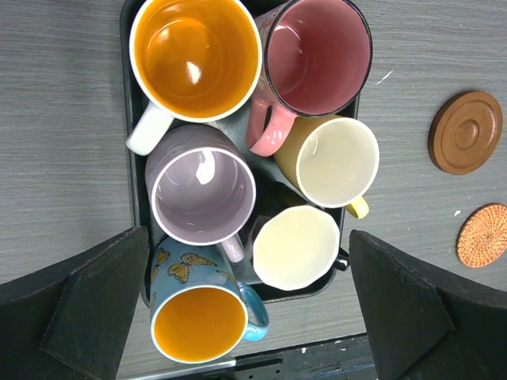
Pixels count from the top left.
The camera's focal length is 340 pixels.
I need the approach-axis distance from the fingertips to the blue cup near (200, 300). [cm] Roughly is fine. Leave out the unit.
Answer:
6
Tell me which way, left or right, the TCP should go for the blue cup near (200, 300).
Answer:
left
Could you tell me how far to the left or right the yellow cup near (326, 157) is from the fingers? [cm] Roughly is fine.
Answer:
7 right
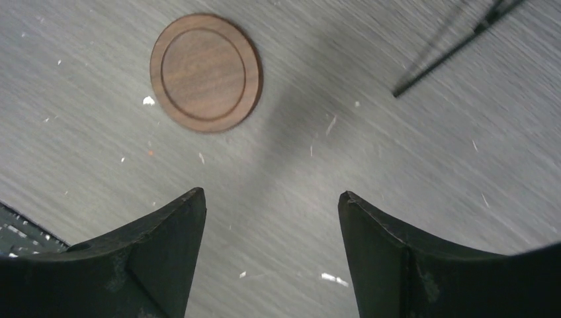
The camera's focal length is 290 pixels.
I need the approach-axis distance from the fingertips to the dark wooden rimmed coaster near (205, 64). [cm] Roughly is fine. Leave out the unit.
Answer:
12
Tell me which way, left or right, the TCP should go for the dark wooden rimmed coaster.
Answer:
left
